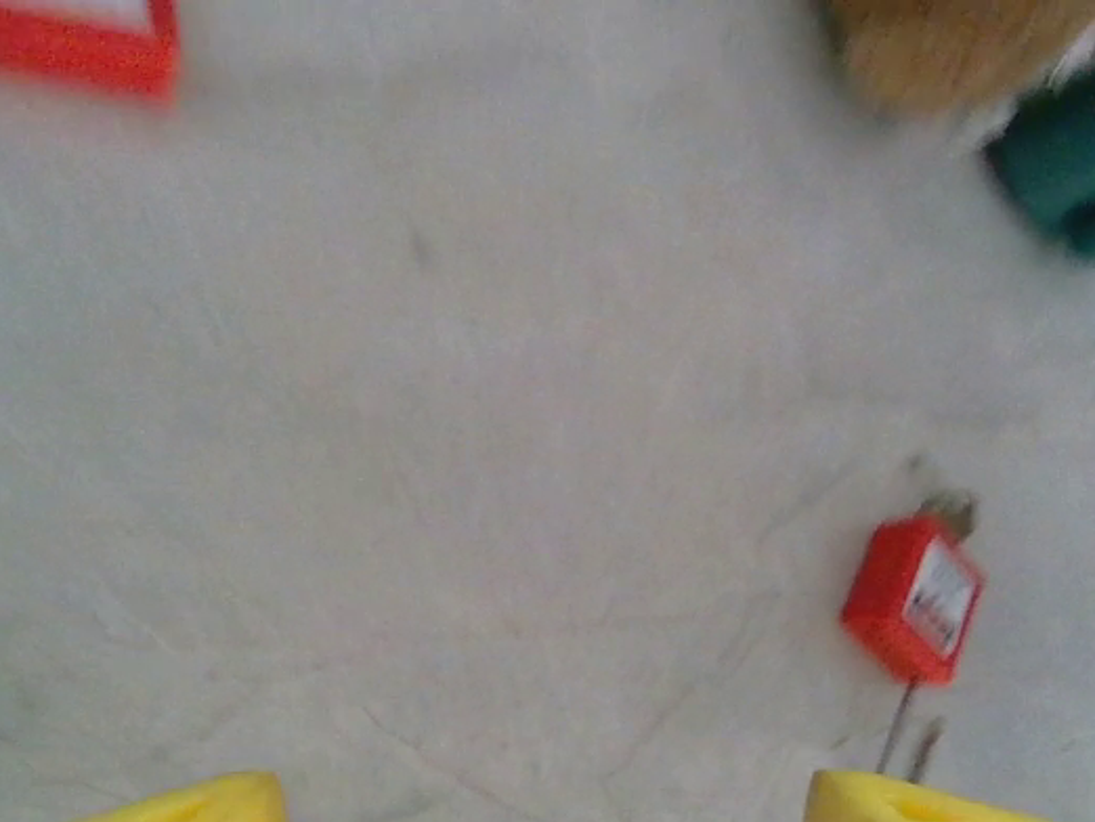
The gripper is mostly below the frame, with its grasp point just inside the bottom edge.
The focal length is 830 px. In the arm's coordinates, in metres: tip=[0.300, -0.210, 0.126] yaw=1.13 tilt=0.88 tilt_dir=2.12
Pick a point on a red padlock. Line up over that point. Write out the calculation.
Red padlock: at (911, 596)
Going straight down, the gripper lands at: (276, 771)
Gap right in the picture ~ 0.195 m
Gap up in the picture ~ 0.048 m
Picture right, in the arm's axes = (cos(yaw), sin(yaw)) = (cos(1.13), sin(1.13)) = (0.427, 0.904)
Picture up, in the arm's axes = (-sin(yaw), cos(yaw)) = (-0.904, 0.427)
Move = gap right * picture right + gap up * picture up = 0.195 * (0.427, 0.904) + 0.048 * (-0.904, 0.427) = (0.040, 0.197) m
Goal = tip + move = (0.300, -0.210) + (0.040, 0.197) = (0.340, -0.013) m
Distance to move = sqrt(0.040**2 + 0.197**2) = 0.201 m
Lined up before the move (within 0.02 m)? 0.201 >= 0.02, so no
